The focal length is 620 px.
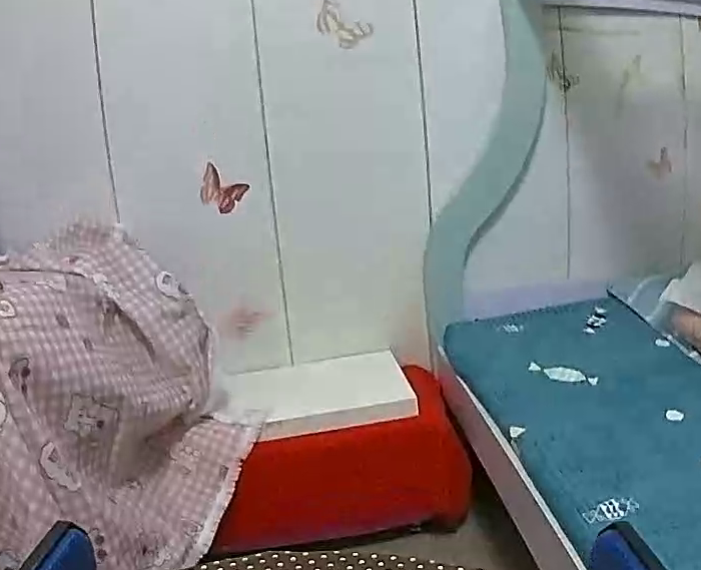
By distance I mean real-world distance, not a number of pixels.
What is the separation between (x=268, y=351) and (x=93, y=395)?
0.683m

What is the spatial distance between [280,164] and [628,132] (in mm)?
963

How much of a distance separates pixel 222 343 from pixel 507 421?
0.788m

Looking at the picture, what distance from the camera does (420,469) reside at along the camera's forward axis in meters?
1.380

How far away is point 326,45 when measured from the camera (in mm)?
1443

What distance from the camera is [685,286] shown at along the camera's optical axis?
1.342 meters

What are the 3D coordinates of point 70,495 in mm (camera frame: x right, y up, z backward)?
(-438, -319, -854)

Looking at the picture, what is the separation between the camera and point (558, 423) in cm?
113.9

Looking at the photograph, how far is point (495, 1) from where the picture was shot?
1455 mm

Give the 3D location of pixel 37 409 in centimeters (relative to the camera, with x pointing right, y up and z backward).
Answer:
(-49.6, -18.6, -87.6)

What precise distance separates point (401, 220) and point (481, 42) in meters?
0.515

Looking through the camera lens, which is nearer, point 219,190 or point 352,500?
point 352,500

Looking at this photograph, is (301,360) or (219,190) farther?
(301,360)

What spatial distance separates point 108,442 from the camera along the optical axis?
1044 mm

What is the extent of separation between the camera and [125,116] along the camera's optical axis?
142.1cm

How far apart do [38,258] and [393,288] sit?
0.890 metres

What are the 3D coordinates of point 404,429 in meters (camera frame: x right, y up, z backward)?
(0.120, -0.320, -1.353)

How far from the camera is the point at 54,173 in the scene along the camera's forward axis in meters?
1.424

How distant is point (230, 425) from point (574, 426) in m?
0.743

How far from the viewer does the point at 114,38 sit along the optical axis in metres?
1.363
